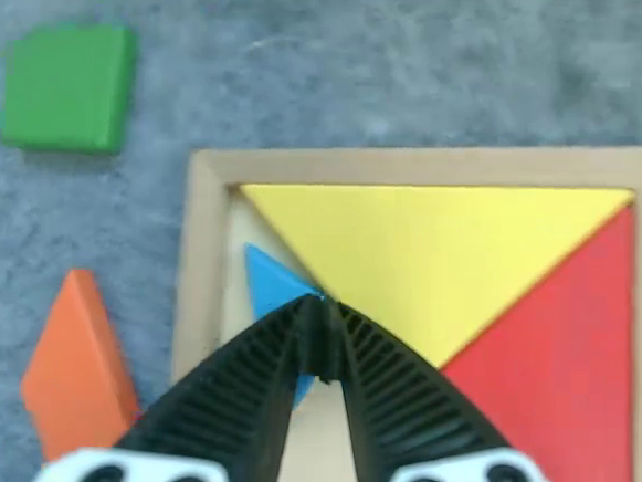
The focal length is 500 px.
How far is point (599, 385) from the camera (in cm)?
11.0
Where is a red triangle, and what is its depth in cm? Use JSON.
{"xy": [564, 359], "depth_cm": 11.1}
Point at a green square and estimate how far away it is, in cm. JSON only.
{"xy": [66, 87], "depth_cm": 13.9}
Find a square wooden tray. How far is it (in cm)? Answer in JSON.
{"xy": [431, 163], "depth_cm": 12.0}
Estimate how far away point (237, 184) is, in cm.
12.9
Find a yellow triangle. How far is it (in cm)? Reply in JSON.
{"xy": [431, 251], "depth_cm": 11.8}
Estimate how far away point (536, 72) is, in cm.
12.7
